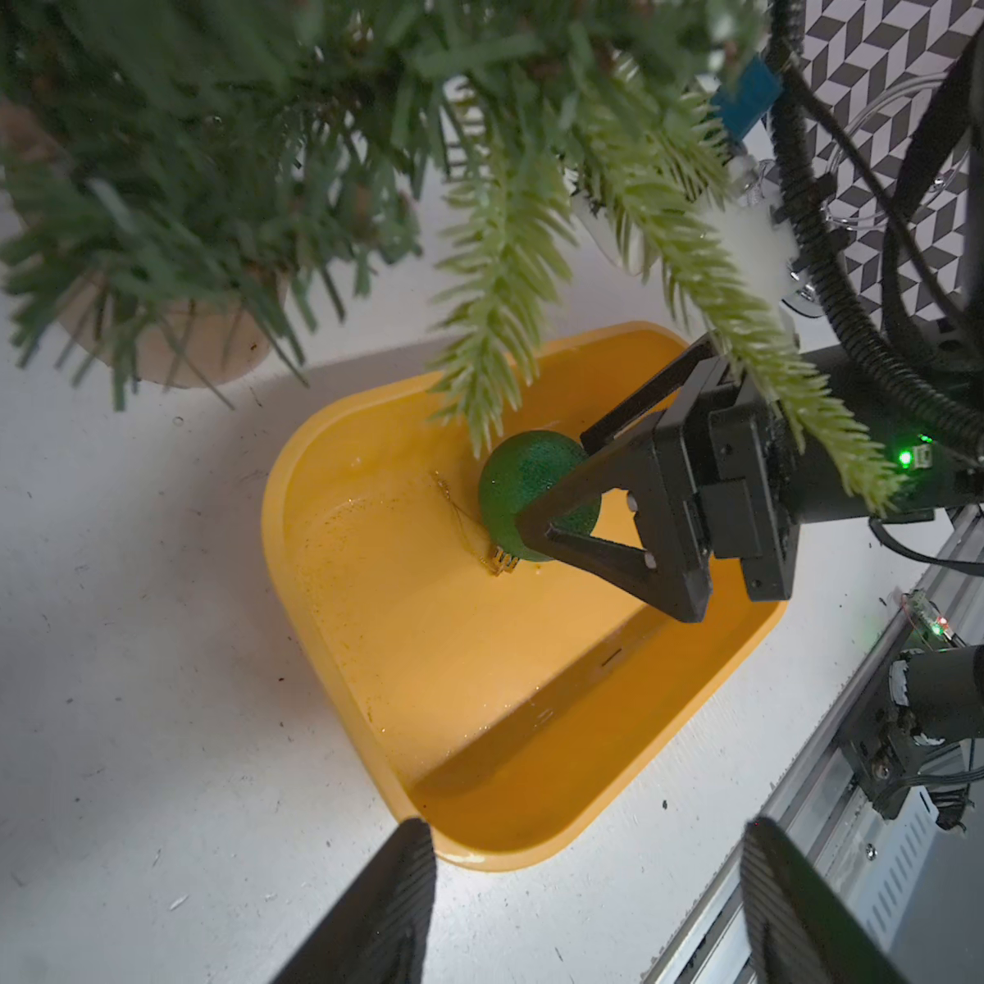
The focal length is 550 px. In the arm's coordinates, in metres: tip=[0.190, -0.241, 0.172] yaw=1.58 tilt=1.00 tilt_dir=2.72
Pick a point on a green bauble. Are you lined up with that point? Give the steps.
Green bauble: pixel (525, 466)
Going straight down, the gripper lands at: (332, 791)
Offset right in the image ≈ 0.046 m
Offset up in the image ≈ 0.119 m
Image right, in the arm's axes = (cos(yaw), sin(yaw)) = (cos(1.58), sin(1.58)) = (-0.009, 1.000)
Image up, in the arm's axes = (-sin(yaw), cos(yaw)) = (-1.000, -0.009)
Move = offset right × image right + offset up × image up = 0.046 × (-0.009, 1.000) + 0.119 × (-1.000, -0.009) = (-0.119, 0.045) m
Target = tip + move = (0.190, -0.241) + (-0.119, 0.045) = (0.071, -0.196) m
Length of the move = √((-0.119)² + 0.045²) = 0.127 m
Lined up (within 0.02 m)? 0.127 ≥ 0.02, so no
